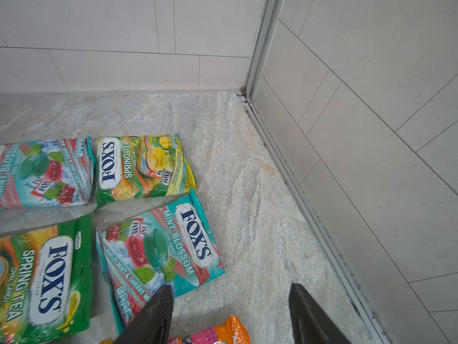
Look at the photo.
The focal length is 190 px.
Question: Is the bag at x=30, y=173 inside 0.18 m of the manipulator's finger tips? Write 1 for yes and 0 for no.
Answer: 0

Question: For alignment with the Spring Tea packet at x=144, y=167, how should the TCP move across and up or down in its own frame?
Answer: left by 0.141 m, then down by 0.036 m

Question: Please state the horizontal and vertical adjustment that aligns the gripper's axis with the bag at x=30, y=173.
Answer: left by 0.297 m, then down by 0.028 m

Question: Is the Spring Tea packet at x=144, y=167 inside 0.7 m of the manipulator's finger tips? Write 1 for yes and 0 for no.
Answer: 1

